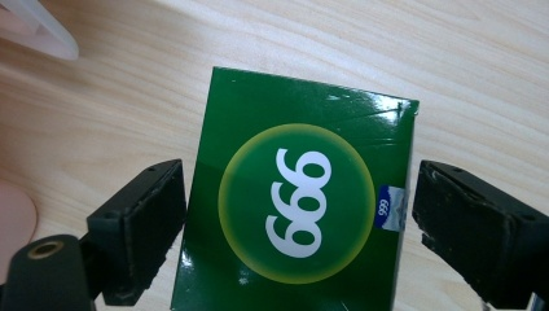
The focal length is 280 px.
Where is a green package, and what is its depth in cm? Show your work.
Location: (294, 227)
Edges: (192, 188), (404, 218)
Apparent size = √((404 - 192)² + (218 - 188)²) = 214 px
Real size ≈ 7.3 cm
Distance from the camera = focal length · real size / apparent size = 280 · 7.3 / 214 = 9.6 cm
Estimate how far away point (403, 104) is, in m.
0.100
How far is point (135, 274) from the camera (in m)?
0.066
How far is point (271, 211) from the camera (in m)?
0.096
